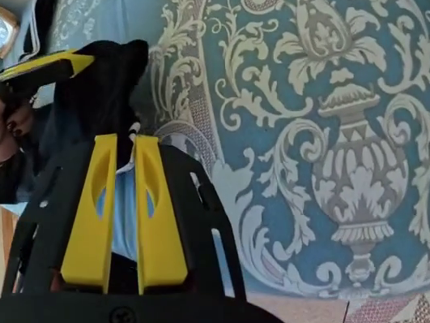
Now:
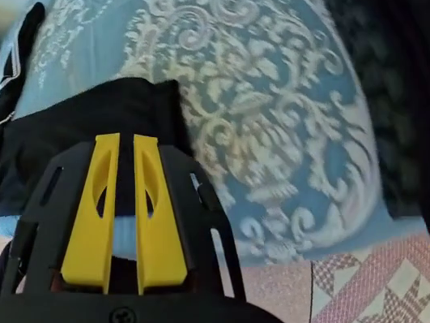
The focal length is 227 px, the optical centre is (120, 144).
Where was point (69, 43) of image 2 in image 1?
[92, 10]
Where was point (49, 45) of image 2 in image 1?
[70, 14]
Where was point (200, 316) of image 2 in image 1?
on the gripper
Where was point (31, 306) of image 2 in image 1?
on the gripper
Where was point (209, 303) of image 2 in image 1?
on the gripper
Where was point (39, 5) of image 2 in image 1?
out of view
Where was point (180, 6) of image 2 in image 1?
out of view
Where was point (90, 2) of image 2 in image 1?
out of view
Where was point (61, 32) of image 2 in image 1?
out of view
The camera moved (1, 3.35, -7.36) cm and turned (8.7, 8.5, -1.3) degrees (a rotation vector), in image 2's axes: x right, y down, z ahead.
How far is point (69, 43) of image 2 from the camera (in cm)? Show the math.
In image 1: (92, 10)
Lens distortion: too large to triangulate
Depth by eye ~ 51.5 cm
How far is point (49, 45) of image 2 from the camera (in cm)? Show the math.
In image 1: (70, 14)
Lens distortion: too large to triangulate
Depth by eye ~ 59.7 cm
